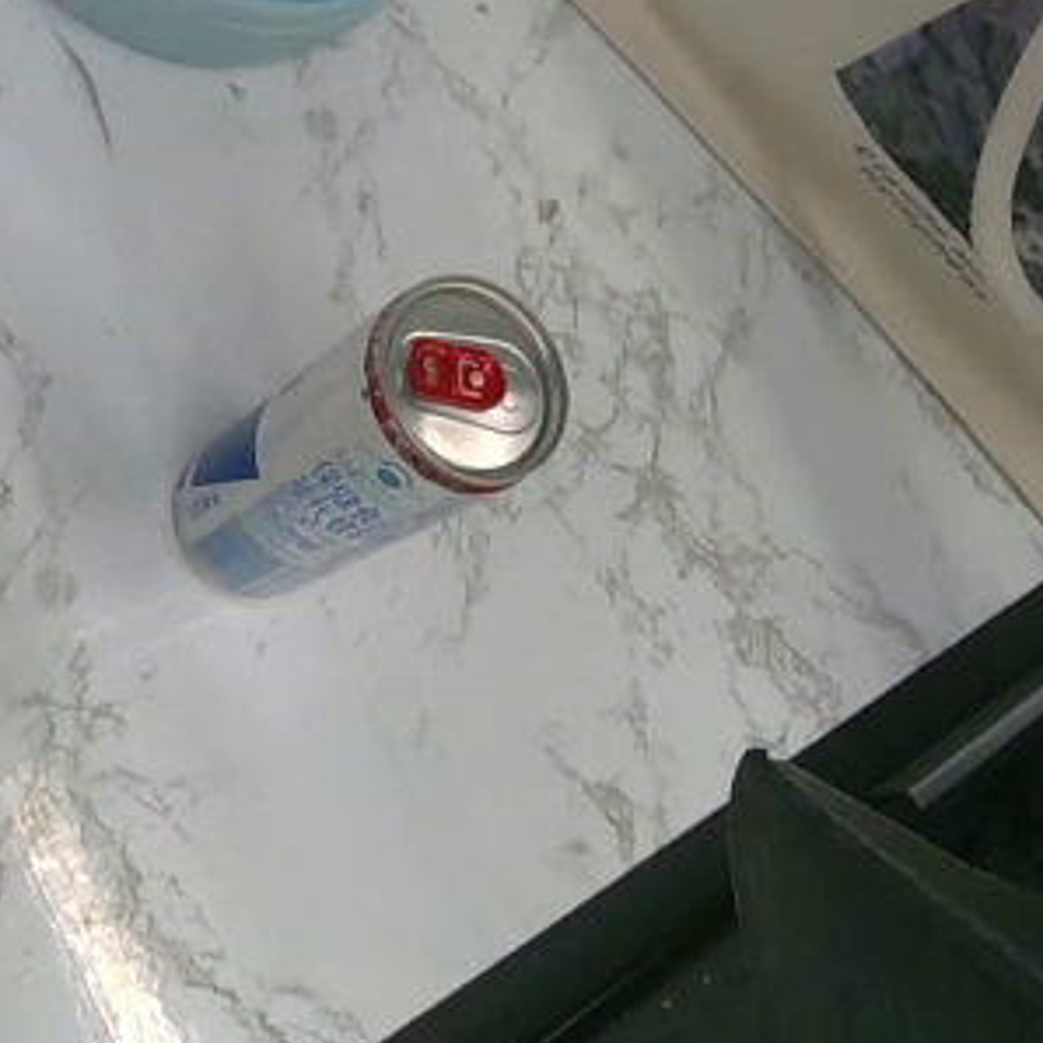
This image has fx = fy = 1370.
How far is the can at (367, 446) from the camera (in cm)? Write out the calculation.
Real span ≈ 4.7 cm
Edge pixels: (309, 368), (426, 525)
Span in the image = √((426 − 309)² + (525 − 368)²) = 196 px
Depth = focal length × real span ÷ span in the image = 1370 × 4.7 ÷ 196 = 32.9 cm
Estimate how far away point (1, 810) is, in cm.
38.1
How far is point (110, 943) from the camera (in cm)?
38.9
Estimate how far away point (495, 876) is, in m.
0.452
